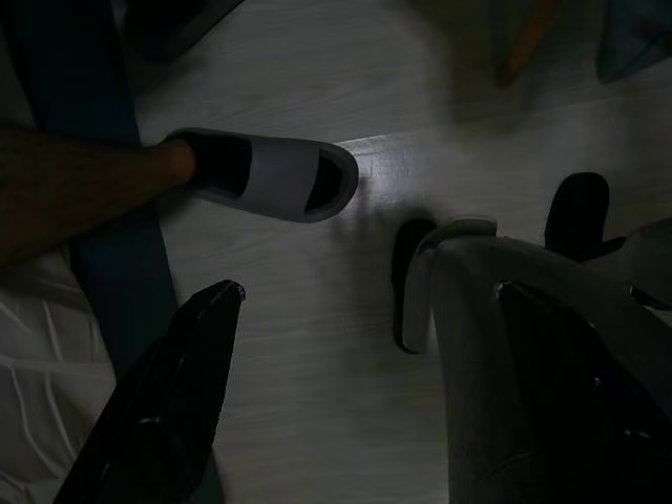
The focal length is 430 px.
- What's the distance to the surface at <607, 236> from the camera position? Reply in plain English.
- Roughly 56.6 centimetres.
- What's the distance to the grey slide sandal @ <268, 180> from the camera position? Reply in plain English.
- Roughly 53.6 centimetres.
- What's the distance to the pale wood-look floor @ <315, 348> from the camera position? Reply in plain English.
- Roughly 61.9 centimetres.
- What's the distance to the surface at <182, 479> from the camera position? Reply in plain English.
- Roughly 7.5 centimetres.
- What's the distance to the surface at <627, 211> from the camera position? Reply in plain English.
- Roughly 55.9 centimetres.
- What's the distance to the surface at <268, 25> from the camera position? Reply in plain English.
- Roughly 53.5 centimetres.
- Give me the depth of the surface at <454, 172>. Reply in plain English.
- Somewhere near 56.2 centimetres.
